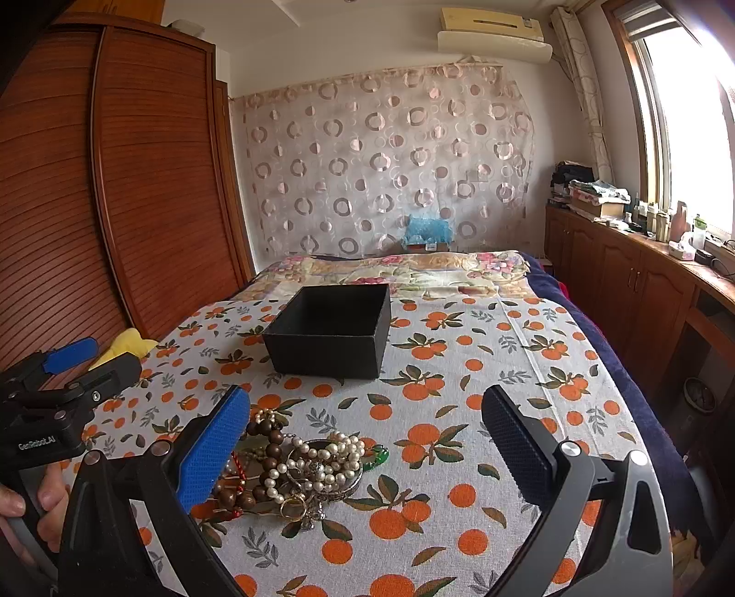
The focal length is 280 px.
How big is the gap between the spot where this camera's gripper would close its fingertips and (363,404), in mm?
152

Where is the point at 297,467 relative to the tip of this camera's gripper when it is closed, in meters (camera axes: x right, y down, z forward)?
(-0.052, 0.081, 0.054)

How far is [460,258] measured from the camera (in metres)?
1.388

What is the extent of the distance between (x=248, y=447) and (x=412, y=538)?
0.164 metres

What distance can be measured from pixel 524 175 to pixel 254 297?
6.548ft

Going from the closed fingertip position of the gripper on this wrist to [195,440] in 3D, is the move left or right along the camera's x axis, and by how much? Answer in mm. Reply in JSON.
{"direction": "left", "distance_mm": 52}

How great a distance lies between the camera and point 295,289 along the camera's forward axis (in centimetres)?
131.8

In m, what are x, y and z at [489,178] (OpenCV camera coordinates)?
(0.907, -0.964, 1.787)

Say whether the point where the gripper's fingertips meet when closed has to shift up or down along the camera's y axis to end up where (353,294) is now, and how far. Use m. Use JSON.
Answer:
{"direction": "up", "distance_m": 0.057}

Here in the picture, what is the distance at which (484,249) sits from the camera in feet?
6.606

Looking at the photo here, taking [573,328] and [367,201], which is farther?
[367,201]

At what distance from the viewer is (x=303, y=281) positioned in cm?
139.2

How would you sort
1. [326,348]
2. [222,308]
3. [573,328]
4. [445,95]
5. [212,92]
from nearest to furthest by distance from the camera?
1. [326,348]
2. [573,328]
3. [222,308]
4. [212,92]
5. [445,95]

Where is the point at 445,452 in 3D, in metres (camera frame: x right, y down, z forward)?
(0.066, 0.119, 0.208)

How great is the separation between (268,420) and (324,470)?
71mm

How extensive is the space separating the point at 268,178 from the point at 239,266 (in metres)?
1.062

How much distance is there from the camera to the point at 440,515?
0.158 meters

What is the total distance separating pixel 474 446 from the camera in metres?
0.208

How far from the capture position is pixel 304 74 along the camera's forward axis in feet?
5.282

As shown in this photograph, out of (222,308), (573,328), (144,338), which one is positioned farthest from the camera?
(144,338)

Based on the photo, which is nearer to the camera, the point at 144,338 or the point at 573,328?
the point at 573,328

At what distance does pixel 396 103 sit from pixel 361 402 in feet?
6.960

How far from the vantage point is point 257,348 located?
0.376 metres

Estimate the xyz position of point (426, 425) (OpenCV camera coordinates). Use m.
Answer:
(0.054, 0.104, 0.237)

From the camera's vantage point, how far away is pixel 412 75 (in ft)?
4.985

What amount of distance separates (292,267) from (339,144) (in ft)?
3.617

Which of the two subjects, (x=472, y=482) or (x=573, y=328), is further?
(x=573, y=328)
